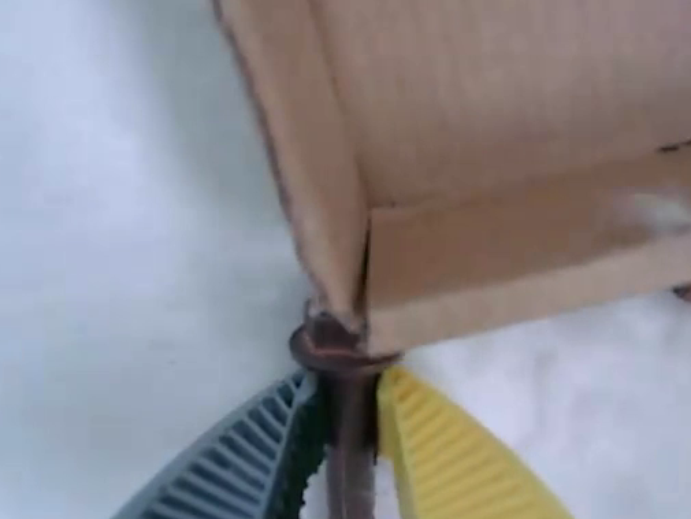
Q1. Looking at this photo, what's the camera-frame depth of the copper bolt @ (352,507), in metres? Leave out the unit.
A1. 0.122

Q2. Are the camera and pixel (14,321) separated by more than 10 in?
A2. No.

